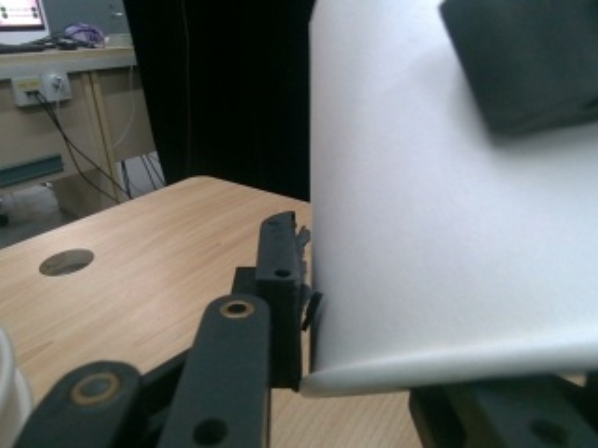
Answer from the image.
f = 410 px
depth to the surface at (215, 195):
21.0 inches.
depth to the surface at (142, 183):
69.5 inches.
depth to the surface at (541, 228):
2.3 inches.
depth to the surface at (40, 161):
53.1 inches.
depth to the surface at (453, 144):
2.7 inches.
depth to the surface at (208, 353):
2.5 inches.
